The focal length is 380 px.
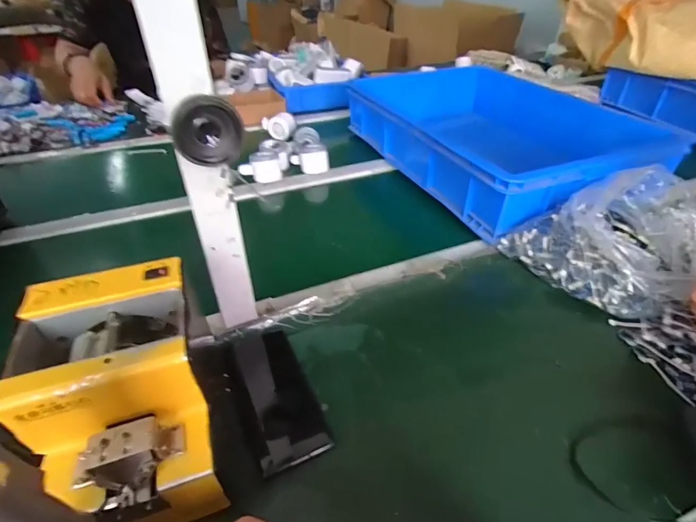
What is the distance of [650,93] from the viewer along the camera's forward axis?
101.4cm

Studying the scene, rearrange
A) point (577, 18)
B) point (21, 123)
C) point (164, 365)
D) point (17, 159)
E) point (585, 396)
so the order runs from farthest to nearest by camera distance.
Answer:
point (577, 18)
point (21, 123)
point (17, 159)
point (585, 396)
point (164, 365)

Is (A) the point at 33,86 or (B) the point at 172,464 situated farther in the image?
(A) the point at 33,86

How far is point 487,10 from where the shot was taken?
189.2cm

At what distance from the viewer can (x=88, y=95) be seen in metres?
1.032

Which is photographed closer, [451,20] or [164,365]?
[164,365]

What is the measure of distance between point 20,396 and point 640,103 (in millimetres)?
1386

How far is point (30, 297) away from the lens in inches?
12.75

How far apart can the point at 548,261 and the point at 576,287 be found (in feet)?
0.166

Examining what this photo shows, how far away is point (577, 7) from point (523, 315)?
1049 mm

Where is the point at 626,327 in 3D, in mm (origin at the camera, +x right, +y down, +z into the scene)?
(359, 86, 487)

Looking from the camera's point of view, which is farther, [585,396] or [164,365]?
[585,396]

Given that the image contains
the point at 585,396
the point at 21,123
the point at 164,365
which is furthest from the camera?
the point at 21,123

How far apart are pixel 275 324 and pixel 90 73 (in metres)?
0.998

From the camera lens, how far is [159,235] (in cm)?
132.2

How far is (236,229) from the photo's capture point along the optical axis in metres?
0.400

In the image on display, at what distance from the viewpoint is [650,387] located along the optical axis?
0.424 m

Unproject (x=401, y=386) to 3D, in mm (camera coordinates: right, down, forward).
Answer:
(60, 140, 424)

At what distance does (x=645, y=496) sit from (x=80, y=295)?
0.527 metres

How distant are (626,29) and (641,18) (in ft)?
0.137

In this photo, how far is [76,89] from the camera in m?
1.019

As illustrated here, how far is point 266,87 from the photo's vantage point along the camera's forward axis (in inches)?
43.96

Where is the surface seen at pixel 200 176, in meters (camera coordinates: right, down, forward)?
(-0.134, -0.077, 0.352)
